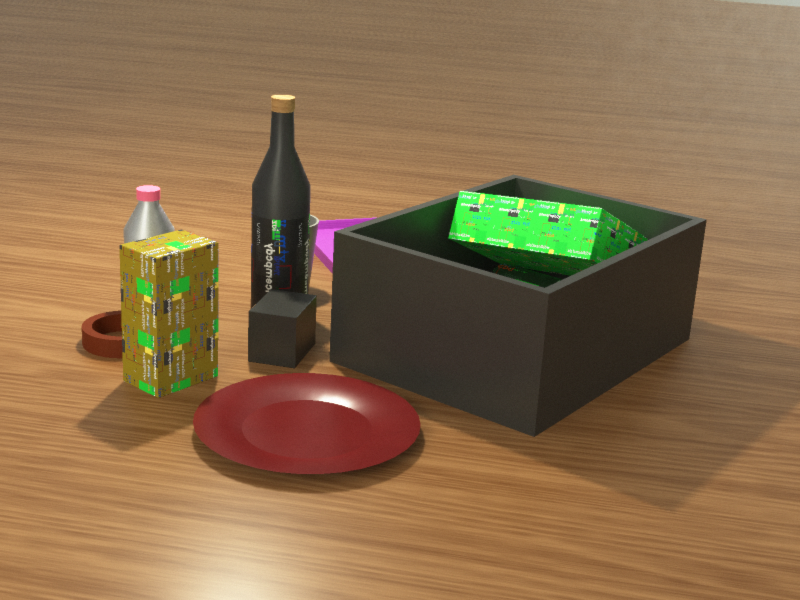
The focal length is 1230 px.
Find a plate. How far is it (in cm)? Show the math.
Pixel: (306, 423)
Opposite edges: (193, 423), (419, 423)
Apparent span = 419 - 193 = 226 px
True span ~ 24.5 cm
Distance from the camera = focal length * true span / apparent span = 1230 * 24.5 / 226 = 133.3 cm
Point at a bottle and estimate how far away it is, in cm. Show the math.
Pixel: (280, 211)
Opposite edges: (278, 289), (283, 95)
Apparent span = sqrt((283 - 278)**2 + (289 - 95)**2) = 194 px
True span ~ 25.1 cm
Distance from the camera = focal length * true span / apparent span = 1230 * 25.1 / 194 = 159.1 cm
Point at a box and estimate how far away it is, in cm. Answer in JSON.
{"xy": [282, 328], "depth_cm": 148.9}
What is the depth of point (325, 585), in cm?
107.2
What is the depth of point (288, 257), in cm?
159.1
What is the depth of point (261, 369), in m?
1.50
